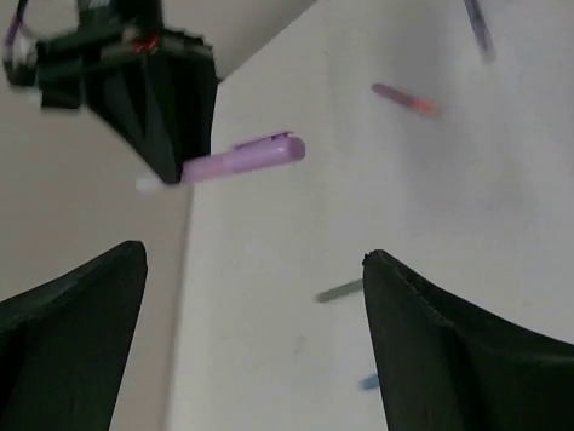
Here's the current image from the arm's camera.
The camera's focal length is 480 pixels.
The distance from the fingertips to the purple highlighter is 4.8in.
